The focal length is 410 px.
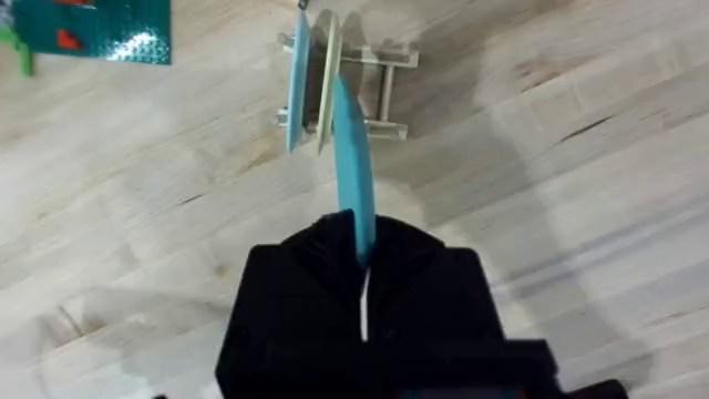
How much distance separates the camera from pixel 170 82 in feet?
1.338

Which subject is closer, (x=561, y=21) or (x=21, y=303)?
(x=561, y=21)

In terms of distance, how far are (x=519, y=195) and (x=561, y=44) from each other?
0.480 ft

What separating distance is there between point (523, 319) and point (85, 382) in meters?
0.530

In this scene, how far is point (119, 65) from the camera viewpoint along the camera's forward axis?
40.7cm

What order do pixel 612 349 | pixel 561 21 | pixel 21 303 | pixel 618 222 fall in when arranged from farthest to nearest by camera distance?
pixel 21 303, pixel 612 349, pixel 618 222, pixel 561 21

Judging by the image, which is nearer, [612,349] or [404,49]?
[404,49]

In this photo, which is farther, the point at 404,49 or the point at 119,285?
the point at 119,285

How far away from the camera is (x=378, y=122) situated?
15.23 inches

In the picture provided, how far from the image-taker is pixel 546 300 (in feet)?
1.426

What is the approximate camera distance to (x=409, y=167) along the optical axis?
41.0 cm

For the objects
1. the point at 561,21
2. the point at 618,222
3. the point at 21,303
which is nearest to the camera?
the point at 561,21

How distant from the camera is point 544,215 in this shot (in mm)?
412

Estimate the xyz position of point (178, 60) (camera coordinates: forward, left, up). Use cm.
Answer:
(40.2, 17.9, 13.3)

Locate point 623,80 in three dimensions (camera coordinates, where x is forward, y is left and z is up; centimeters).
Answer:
(37.8, -24.6, 10.6)

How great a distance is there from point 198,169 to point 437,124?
250 mm

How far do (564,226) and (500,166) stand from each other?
0.092 m

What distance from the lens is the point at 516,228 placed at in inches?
16.45

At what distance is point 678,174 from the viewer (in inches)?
15.49

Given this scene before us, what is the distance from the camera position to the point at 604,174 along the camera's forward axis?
15.69 inches

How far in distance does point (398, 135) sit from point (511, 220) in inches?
5.80

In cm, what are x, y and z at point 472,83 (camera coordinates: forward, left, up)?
(38.8, -10.8, 10.5)

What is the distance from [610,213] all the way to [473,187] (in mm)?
140
